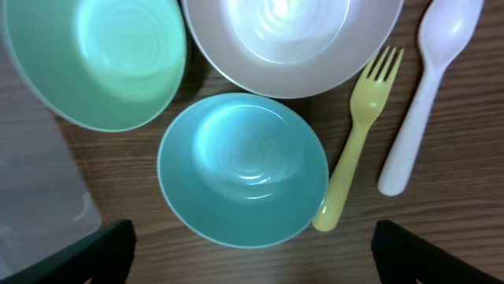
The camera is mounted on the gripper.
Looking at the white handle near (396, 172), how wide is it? Maybe 16 millimetres.
